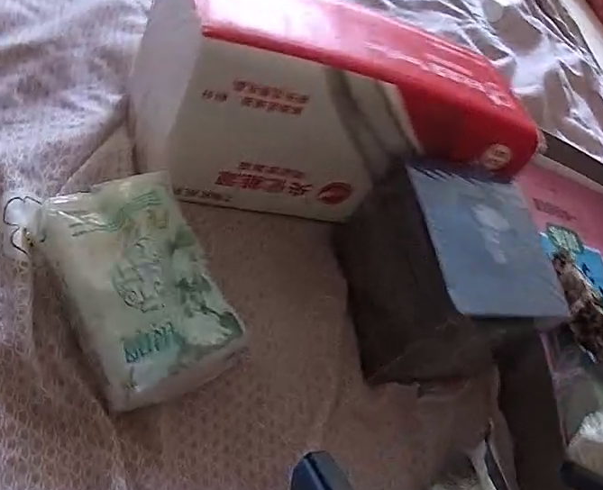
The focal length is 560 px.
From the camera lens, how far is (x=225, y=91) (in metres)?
0.189

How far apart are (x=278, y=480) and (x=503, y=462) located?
129mm

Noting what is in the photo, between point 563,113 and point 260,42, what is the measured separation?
0.423 m

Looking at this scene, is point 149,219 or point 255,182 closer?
point 149,219

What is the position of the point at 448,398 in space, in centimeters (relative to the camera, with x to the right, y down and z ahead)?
(7.5, 7.1, 25.8)

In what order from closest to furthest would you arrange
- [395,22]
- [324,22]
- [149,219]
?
1. [149,219]
2. [324,22]
3. [395,22]

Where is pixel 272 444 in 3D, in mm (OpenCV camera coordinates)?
(-8, 73, 195)

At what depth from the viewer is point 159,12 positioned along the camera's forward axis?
21.7 cm

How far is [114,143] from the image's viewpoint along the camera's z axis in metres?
0.231

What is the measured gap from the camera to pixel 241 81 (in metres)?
0.188

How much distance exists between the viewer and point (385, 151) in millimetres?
233

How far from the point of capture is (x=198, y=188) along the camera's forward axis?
22.9 centimetres

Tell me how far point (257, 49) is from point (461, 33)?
34.9cm

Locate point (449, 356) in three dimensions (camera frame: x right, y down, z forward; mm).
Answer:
(66, 45, 232)

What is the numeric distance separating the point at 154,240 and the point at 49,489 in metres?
0.091

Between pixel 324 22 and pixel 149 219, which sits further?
pixel 324 22

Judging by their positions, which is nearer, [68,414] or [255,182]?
[68,414]

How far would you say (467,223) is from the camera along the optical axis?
226mm

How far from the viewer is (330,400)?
0.719ft

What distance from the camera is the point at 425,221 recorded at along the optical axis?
216 millimetres

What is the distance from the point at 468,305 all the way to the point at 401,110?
3.14 inches

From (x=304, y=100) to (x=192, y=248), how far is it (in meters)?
0.069

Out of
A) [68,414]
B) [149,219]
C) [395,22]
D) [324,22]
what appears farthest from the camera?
[395,22]
